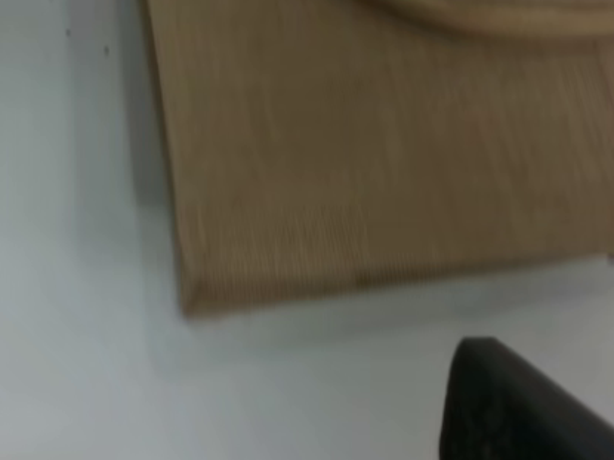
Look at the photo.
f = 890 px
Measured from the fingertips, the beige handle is 35.6 centimeters away.
